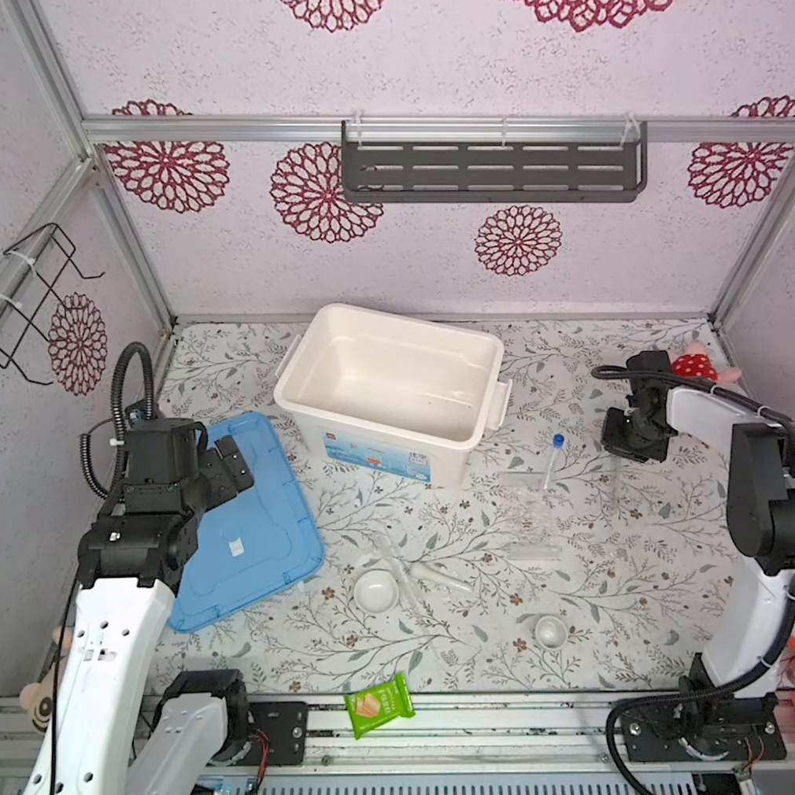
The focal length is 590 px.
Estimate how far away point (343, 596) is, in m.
0.87
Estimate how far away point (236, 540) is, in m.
0.92
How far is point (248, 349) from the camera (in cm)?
118.9
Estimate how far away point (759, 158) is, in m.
1.01
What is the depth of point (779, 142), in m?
0.99
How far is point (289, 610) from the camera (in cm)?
85.8
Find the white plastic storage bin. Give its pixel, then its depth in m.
(377, 400), 1.105 m
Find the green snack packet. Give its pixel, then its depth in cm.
(371, 708), 76.4 cm
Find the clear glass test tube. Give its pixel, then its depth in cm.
(423, 572), 88.4 cm
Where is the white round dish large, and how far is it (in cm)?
(376, 590), 86.5 cm
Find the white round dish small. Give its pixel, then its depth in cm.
(551, 632), 82.9 cm
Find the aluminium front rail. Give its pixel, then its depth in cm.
(449, 735), 76.8 cm
